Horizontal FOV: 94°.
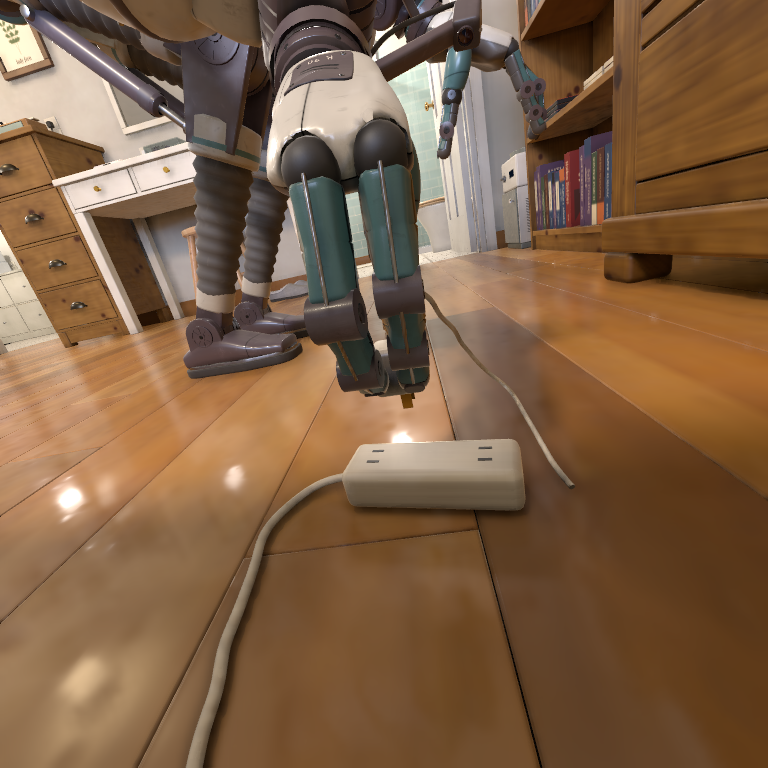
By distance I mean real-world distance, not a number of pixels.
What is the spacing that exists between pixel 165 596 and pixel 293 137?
0.241 m

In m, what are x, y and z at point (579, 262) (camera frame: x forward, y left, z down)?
(1.005, -0.549, -0.341)

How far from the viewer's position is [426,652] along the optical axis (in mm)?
145

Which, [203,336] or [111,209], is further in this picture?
[111,209]

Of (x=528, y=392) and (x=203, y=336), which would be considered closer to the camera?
(x=528, y=392)

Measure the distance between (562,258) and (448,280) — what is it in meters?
0.367

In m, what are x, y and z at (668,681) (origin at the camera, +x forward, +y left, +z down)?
(0.120, -0.096, 0.100)

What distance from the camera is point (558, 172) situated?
1287 mm

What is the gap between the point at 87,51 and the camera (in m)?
0.518

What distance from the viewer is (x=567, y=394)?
1.042 ft

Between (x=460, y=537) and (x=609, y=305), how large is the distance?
1.668ft

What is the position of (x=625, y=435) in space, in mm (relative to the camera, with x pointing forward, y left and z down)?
(247, -167, 36)

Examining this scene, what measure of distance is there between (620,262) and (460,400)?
1.686 feet

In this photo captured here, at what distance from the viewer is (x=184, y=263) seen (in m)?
2.291

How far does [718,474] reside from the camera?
0.650 feet

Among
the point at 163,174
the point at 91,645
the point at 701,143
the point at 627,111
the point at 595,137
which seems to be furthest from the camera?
the point at 163,174

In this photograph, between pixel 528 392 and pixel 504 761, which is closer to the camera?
pixel 504 761

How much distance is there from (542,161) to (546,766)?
72.90 inches

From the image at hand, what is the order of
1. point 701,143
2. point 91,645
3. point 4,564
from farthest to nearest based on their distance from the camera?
point 701,143 > point 4,564 > point 91,645

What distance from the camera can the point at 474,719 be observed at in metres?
0.122

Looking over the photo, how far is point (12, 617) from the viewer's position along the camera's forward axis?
8.27 inches

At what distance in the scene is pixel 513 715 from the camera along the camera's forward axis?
0.395ft

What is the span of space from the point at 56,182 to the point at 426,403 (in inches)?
90.42
